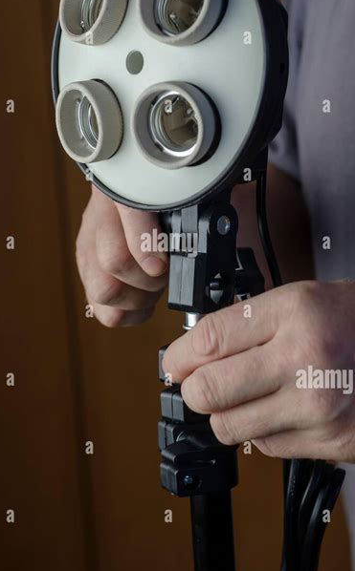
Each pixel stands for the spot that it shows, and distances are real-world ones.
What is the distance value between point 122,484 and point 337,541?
27cm

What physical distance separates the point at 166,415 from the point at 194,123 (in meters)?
0.16

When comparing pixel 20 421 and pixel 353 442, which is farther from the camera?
pixel 20 421

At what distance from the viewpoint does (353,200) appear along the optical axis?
0.59m

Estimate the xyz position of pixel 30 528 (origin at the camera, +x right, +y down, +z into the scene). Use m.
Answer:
(-0.18, 0.30, 0.97)

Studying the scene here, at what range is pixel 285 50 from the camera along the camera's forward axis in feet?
1.20

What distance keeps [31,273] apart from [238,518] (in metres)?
0.39

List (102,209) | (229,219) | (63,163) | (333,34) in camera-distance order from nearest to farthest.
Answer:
(229,219), (102,209), (333,34), (63,163)

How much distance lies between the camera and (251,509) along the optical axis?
3.20 ft

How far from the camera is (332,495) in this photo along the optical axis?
473 millimetres

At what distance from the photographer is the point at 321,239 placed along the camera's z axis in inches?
24.8

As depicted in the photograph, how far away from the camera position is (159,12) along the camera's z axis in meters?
0.38

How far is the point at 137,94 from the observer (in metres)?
0.39

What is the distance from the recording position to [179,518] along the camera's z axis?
1008 millimetres

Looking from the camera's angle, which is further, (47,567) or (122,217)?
(47,567)

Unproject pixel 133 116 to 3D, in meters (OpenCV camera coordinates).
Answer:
(-0.02, -0.08, 0.38)

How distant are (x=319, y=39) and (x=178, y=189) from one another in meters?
0.30

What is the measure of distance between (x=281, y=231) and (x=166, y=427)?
272 millimetres

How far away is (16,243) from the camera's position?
91cm

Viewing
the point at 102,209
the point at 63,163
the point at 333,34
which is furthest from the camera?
the point at 63,163

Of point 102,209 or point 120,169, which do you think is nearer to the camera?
point 120,169

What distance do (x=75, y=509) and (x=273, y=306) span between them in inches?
28.1

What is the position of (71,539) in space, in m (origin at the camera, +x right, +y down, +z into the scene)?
(-0.14, 0.32, 1.01)
